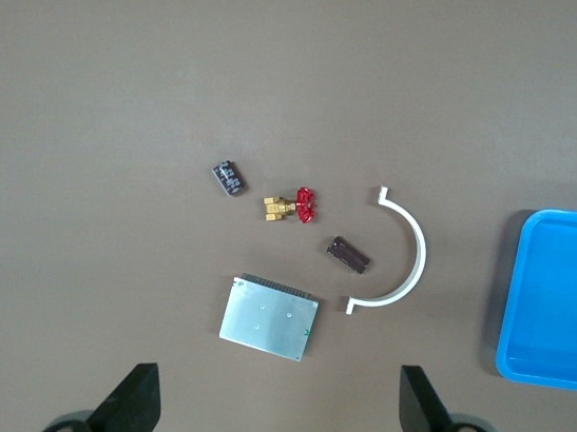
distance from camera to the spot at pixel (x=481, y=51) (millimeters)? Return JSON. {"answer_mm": 577}
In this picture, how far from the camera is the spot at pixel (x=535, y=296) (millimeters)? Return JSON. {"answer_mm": 598}
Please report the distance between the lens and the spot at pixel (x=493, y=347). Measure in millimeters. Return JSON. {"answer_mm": 615}
